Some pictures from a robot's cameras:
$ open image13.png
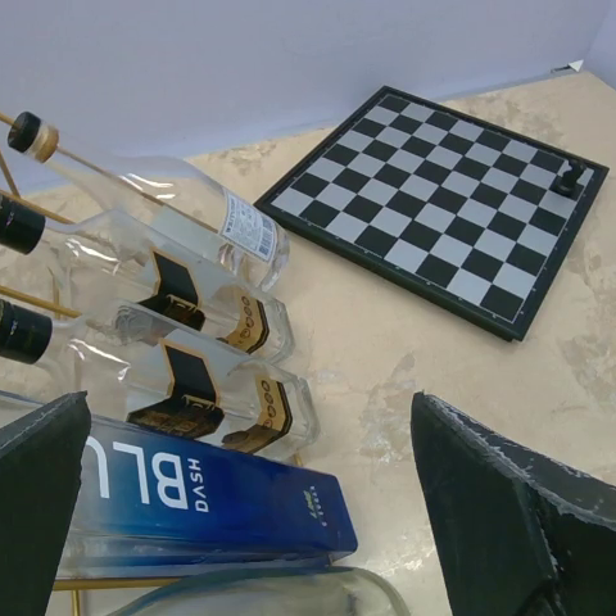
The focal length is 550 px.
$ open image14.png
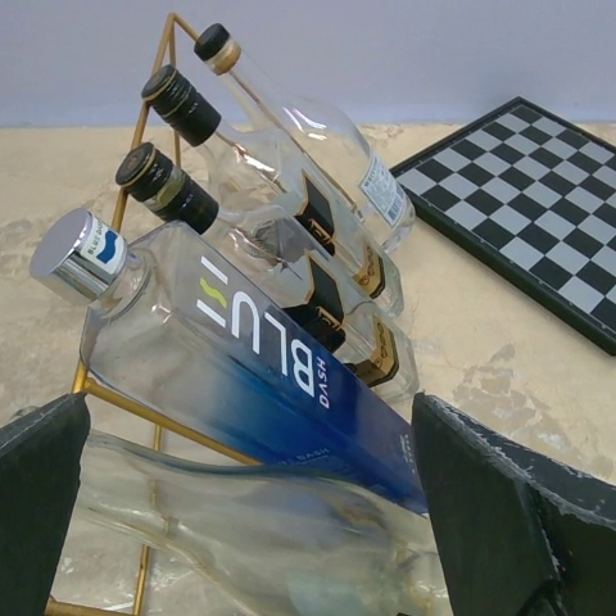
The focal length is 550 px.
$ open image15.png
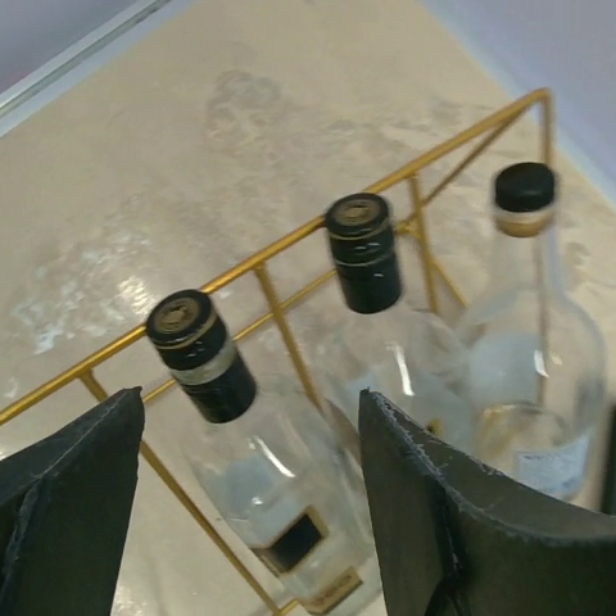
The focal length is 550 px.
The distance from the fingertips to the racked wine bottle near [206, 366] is 0.067 metres.
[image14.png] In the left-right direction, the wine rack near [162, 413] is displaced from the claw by 0.046 metres left.
